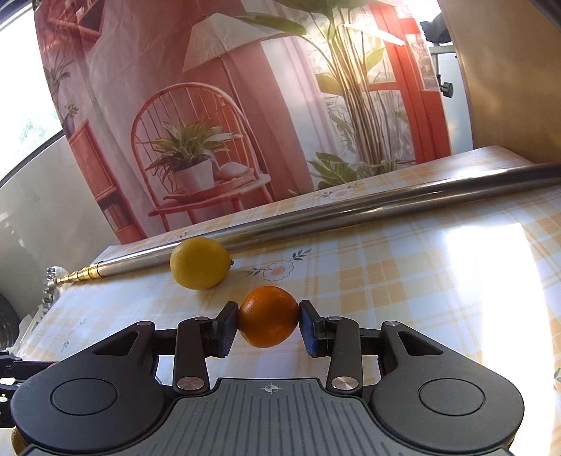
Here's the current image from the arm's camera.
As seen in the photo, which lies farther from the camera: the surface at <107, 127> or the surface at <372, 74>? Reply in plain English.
The surface at <107, 127> is the farther one.
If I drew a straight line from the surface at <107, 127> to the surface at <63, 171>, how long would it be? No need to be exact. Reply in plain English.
Estimated: 57 centimetres.
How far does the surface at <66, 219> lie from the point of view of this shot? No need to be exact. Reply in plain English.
That's 108 centimetres.
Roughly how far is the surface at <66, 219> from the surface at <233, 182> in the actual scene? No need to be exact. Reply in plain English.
About 102 centimetres, straight-line.
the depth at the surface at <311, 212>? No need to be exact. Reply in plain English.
28 centimetres from the camera.
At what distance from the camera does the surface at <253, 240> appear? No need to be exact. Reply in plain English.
Around 30 centimetres.
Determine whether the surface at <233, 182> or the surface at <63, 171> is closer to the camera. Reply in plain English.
The surface at <233, 182> is closest.
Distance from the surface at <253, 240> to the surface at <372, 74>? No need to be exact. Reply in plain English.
That's roughly 50 centimetres.
